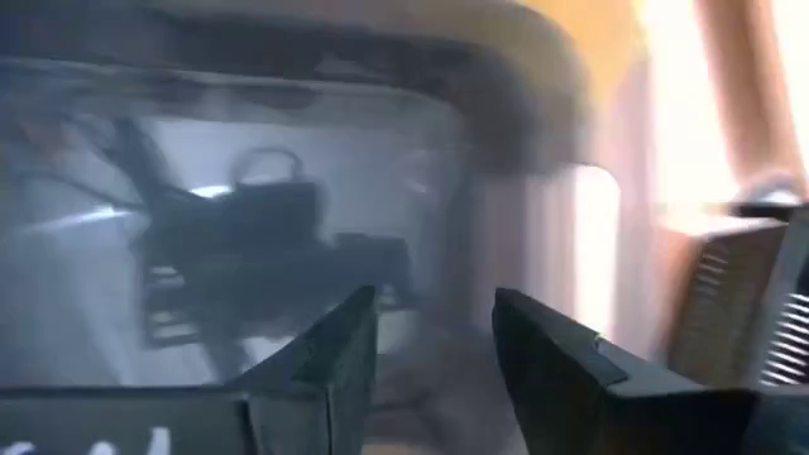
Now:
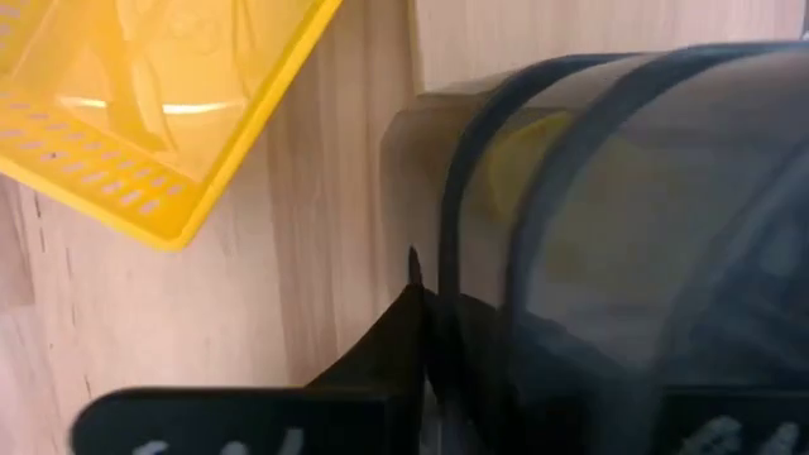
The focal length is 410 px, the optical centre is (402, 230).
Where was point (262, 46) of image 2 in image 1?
out of view
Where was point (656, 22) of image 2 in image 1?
out of view
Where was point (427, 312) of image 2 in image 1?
on the gripper
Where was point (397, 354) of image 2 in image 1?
on the gripper
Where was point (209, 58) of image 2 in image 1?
out of view
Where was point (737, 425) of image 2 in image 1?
on the gripper
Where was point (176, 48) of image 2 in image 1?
out of view
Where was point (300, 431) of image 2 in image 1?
on the gripper
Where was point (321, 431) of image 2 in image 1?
on the gripper
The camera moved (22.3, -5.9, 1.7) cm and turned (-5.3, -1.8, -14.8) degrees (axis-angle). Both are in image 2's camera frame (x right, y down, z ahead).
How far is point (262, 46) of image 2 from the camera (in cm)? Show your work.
Match in image 1: out of view, so can't triangulate
Depth by eye ≈ 19.5 cm
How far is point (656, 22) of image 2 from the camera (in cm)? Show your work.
Match in image 1: out of view, so can't triangulate
Depth by eye ≈ 23.4 cm
